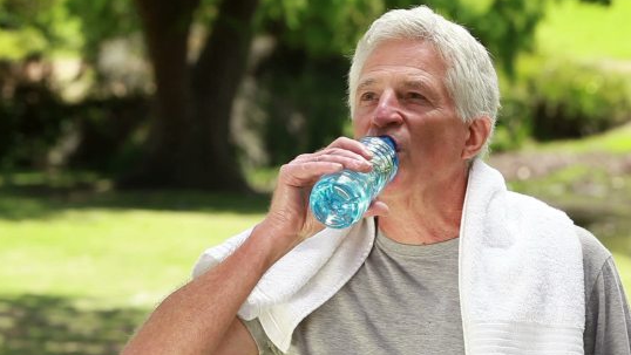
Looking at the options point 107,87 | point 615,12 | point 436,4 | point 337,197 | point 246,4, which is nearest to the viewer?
point 337,197

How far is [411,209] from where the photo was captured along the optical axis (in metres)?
2.97

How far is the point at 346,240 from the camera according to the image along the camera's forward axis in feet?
10.00

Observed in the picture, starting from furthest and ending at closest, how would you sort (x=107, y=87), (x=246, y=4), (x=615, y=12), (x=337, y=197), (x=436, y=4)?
(x=615, y=12)
(x=107, y=87)
(x=246, y=4)
(x=436, y=4)
(x=337, y=197)

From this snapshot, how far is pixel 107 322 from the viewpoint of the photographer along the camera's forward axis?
991 centimetres

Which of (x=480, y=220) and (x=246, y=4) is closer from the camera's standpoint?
(x=480, y=220)

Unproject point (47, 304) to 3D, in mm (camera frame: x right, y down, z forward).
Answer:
(-2035, 962, 10615)

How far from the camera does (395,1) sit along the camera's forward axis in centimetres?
1846

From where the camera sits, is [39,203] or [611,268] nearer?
[611,268]

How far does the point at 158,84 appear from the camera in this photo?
65.9 ft

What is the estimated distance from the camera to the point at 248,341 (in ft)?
10.0

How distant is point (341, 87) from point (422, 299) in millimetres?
22847

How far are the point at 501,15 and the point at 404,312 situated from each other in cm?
1465

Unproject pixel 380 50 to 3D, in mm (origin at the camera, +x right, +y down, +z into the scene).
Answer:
(140, -273, 2992)

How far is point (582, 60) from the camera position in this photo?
103ft

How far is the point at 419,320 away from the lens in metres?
2.93

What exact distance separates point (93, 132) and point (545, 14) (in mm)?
9698

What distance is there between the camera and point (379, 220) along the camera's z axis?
3.07 m

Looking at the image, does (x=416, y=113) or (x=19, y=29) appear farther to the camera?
(x=19, y=29)

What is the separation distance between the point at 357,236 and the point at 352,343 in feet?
0.79

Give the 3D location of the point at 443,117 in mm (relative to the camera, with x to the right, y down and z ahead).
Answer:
(272, -127, 2942)

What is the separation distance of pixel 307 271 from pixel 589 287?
59 cm

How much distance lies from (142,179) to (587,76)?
11.8 m
